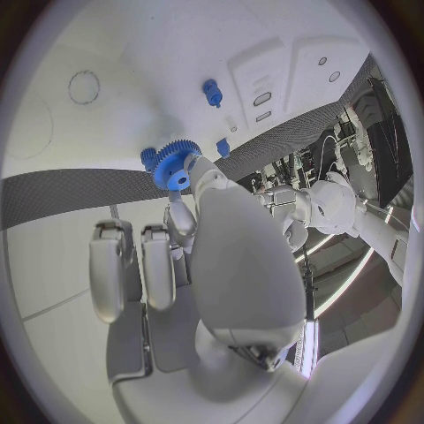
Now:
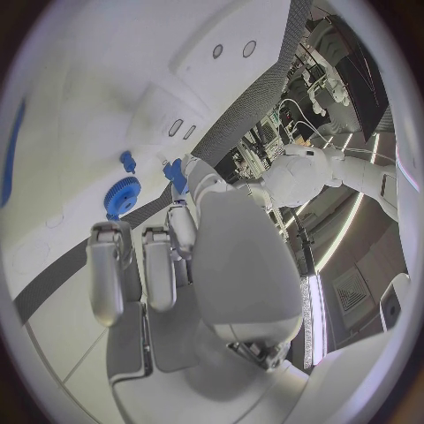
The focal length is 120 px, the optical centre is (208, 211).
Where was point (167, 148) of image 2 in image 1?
[240, 118]
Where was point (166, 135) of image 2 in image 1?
[252, 100]
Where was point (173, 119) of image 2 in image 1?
[268, 88]
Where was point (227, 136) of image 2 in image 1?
[271, 150]
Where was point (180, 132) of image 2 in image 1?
[261, 108]
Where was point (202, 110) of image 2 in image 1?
[283, 103]
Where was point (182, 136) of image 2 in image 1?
[257, 115]
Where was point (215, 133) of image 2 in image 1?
[267, 139]
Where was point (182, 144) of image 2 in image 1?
[250, 125]
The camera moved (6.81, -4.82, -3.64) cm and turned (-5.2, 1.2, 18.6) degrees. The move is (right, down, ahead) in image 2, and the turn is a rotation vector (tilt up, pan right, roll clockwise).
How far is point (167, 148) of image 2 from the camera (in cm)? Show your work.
Match in image 1: (240, 118)
Lens distortion: too large to triangulate
Estimated depth ≈ 17.2 cm
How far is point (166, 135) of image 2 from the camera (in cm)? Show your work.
Match in image 1: (252, 100)
Lens distortion: too large to triangulate
Estimated depth ≈ 14.1 cm
